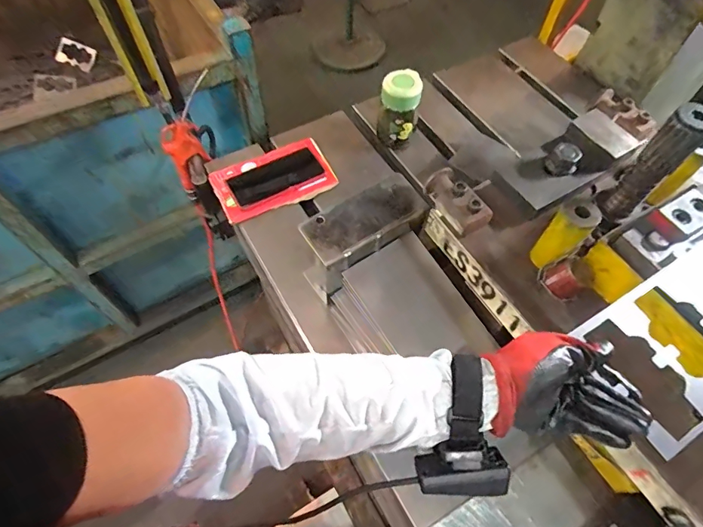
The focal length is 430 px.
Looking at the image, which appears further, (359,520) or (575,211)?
(359,520)

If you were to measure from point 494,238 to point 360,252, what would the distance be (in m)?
0.17

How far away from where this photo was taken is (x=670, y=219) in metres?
0.47

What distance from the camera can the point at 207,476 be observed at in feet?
0.95

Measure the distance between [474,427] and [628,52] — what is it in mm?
881

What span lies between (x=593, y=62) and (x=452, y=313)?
70.4cm

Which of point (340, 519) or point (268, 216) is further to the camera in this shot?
point (340, 519)

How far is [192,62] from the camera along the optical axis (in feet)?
3.01

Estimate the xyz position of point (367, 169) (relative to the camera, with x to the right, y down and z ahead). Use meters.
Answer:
(0.031, -0.181, 0.837)

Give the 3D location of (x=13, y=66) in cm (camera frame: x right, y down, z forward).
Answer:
(-111.7, -65.1, 144.6)

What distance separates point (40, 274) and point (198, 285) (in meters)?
0.54

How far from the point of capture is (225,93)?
1025mm

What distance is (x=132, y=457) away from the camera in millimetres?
250

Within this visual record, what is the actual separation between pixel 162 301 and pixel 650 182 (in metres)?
1.47

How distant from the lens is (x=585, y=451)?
0.52 m

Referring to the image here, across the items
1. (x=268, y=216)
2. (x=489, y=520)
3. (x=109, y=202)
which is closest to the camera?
(x=489, y=520)

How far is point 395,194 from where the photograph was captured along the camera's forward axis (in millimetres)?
577

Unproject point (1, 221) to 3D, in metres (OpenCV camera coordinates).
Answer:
(-0.752, -0.091, 0.940)

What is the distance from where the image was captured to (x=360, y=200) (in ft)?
1.89

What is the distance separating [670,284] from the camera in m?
0.43

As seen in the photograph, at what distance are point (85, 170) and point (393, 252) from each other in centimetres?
78.2

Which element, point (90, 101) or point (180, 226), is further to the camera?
point (180, 226)

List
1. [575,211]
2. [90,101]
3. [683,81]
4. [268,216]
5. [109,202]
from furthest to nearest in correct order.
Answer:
[109,202], [683,81], [90,101], [268,216], [575,211]
